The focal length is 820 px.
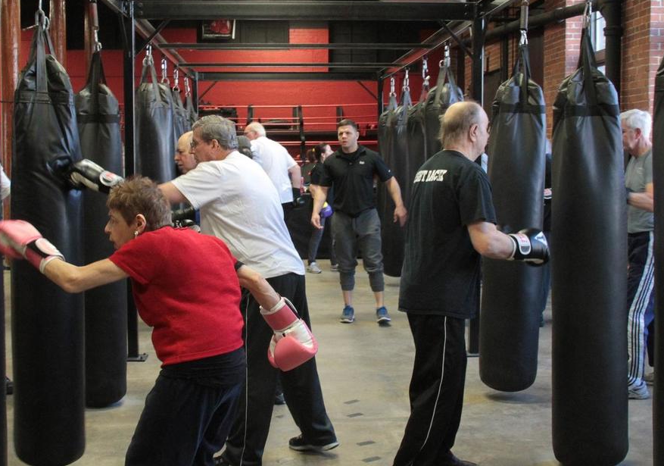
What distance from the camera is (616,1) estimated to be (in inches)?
331

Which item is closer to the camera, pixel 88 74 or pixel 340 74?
pixel 88 74

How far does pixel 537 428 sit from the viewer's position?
4291 mm

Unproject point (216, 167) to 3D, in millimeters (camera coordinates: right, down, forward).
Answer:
(-491, -276, 3451)

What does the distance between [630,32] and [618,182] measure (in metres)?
5.56

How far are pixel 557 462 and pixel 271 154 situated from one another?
4.22 metres

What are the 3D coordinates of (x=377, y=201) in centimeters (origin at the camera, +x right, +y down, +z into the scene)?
(55, -39, 1005)

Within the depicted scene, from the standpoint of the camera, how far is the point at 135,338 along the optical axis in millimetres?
5552

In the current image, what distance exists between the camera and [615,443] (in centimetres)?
350

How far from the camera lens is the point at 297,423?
387cm

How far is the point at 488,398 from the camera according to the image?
191 inches

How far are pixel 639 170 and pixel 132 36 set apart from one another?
316cm

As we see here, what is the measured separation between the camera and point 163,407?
7.71ft

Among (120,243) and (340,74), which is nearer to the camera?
(120,243)

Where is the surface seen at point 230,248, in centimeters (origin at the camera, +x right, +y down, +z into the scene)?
(-45, 7, 358)

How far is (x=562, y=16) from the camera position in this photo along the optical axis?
10.1 m

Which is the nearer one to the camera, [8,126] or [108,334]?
[108,334]

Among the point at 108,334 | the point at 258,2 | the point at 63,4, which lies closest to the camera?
the point at 108,334

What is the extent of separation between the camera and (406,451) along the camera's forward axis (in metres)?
3.23

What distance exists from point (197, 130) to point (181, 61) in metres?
6.21

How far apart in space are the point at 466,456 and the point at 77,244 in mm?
2026

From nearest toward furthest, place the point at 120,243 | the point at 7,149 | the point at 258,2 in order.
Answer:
the point at 120,243 → the point at 258,2 → the point at 7,149

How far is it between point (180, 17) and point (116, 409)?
2595 mm
